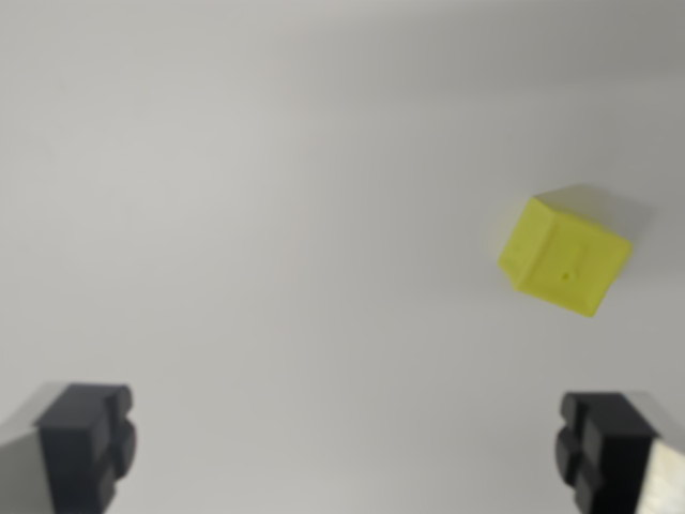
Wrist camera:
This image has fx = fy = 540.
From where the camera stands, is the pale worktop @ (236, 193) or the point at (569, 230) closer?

The point at (569, 230).

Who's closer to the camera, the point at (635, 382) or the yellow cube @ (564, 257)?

The yellow cube @ (564, 257).

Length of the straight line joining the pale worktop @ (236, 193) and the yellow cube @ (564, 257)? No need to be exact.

9 in.

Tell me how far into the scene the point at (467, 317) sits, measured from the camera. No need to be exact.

16 in.

